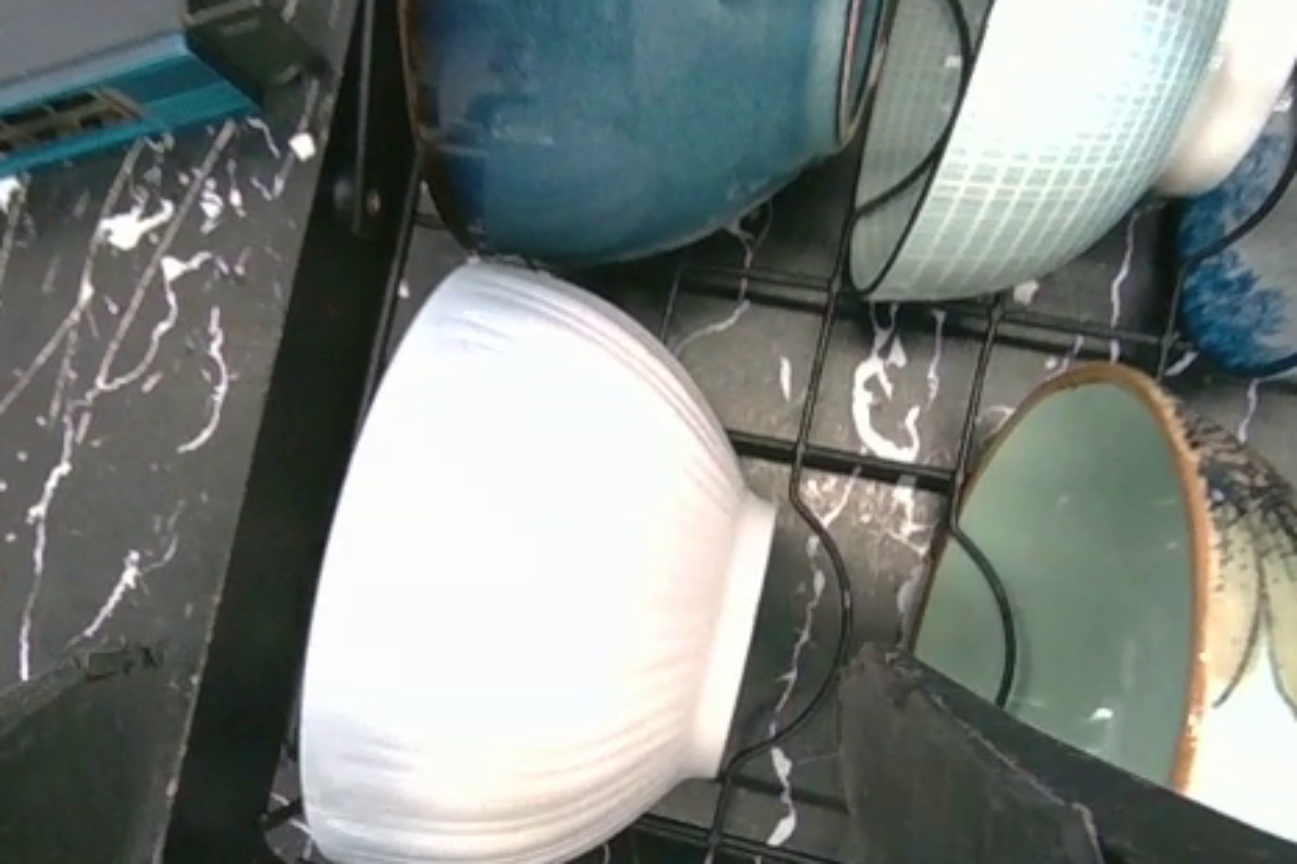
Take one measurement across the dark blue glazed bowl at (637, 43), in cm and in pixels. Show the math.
True span ≈ 8.1 cm
Opposite edges: (406, 56), (879, 56)
Span in the image = 879 - 406 = 473 px
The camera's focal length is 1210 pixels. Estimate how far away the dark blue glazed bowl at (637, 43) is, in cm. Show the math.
Depth = focal length × true span / span in the image = 1210 × 8.1 / 473 = 20.7 cm
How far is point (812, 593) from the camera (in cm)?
29.2
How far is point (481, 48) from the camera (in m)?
0.19
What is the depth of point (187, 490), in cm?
32.7
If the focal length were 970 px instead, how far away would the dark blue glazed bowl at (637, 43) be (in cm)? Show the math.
Depth = focal length × true span / span in the image = 970 × 8.1 / 473 = 16.6 cm
